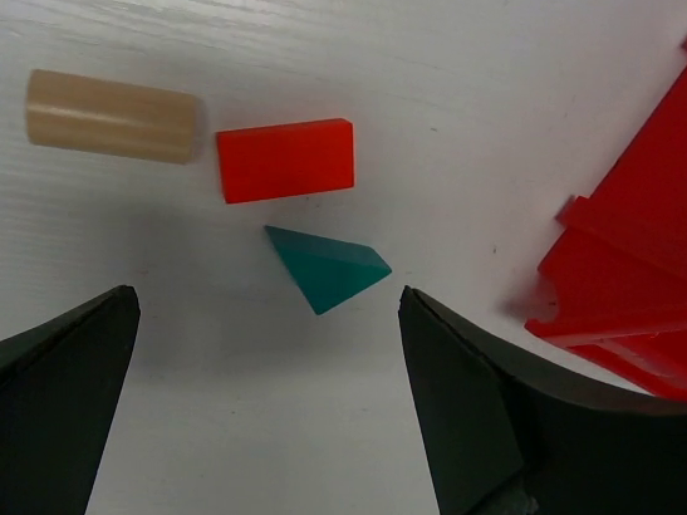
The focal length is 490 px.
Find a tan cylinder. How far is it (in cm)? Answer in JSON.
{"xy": [111, 116], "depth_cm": 15.3}
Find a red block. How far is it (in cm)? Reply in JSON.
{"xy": [288, 160], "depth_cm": 18.1}
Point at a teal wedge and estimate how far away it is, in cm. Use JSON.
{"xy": [329, 265], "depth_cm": 18.9}
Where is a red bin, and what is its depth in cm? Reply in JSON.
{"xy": [628, 263], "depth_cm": 19.5}
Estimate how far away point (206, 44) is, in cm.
17.2
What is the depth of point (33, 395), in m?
0.091
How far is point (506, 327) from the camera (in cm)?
25.1
